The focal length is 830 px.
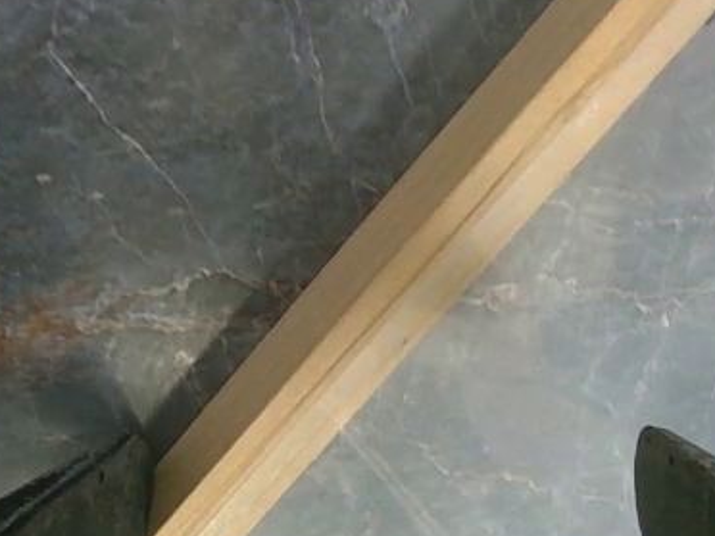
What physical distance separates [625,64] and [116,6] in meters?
0.081

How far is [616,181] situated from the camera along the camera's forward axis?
16.1cm

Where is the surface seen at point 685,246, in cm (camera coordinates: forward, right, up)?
(17.5, 7.0, 0.4)

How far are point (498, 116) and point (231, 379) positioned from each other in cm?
6.6

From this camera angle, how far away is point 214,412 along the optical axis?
0.491ft

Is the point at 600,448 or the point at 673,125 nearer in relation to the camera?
the point at 673,125

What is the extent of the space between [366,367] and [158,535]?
0.047 metres

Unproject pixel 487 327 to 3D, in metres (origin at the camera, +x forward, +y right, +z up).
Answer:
(0.166, 0.026, -0.012)

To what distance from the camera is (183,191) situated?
134mm

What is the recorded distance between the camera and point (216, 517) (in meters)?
0.150

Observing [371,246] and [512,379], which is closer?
[371,246]

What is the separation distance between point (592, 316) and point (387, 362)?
0.163 feet

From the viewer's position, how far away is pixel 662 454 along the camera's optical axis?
0.419 feet

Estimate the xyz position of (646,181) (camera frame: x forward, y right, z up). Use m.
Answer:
(0.164, 0.057, 0.017)

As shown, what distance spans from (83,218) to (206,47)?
0.032 m

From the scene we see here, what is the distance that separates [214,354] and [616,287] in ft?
0.276

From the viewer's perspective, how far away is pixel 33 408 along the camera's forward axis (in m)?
0.141

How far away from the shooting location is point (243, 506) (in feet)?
0.504

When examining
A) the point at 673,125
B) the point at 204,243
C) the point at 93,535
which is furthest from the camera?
the point at 673,125

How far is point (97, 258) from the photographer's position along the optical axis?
0.438 ft

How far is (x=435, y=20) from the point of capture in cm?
13.5

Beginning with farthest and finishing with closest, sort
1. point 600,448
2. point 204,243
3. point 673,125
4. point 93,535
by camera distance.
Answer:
point 600,448 > point 673,125 > point 204,243 > point 93,535
